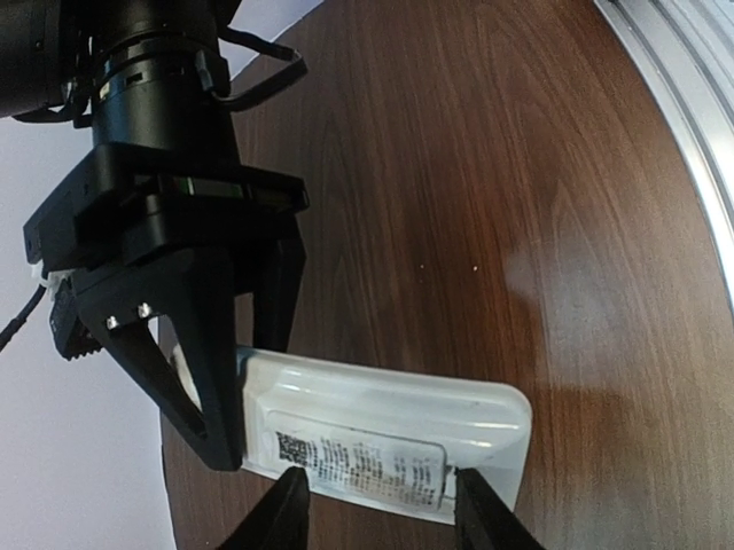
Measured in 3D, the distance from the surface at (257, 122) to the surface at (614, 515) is 55 centimeters.
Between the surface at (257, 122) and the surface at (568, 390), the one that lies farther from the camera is the surface at (257, 122).
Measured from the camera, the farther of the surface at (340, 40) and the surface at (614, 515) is the surface at (340, 40).
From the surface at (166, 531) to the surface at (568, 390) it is 68 centimeters.
